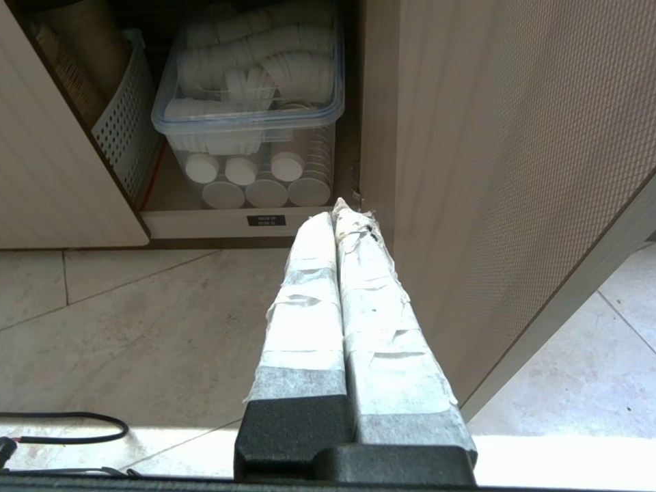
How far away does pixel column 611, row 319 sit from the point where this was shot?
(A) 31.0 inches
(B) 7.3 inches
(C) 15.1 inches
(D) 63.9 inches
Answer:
A
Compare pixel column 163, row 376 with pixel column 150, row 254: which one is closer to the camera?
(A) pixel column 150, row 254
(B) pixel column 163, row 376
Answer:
B
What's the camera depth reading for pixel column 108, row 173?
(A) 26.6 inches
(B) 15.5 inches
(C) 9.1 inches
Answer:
A
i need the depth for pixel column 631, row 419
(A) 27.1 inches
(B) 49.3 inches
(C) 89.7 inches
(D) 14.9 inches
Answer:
A
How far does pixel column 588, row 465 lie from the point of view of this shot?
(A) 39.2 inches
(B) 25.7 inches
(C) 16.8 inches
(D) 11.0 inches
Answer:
B
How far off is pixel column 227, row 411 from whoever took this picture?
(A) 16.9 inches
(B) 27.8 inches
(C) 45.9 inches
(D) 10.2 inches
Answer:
B
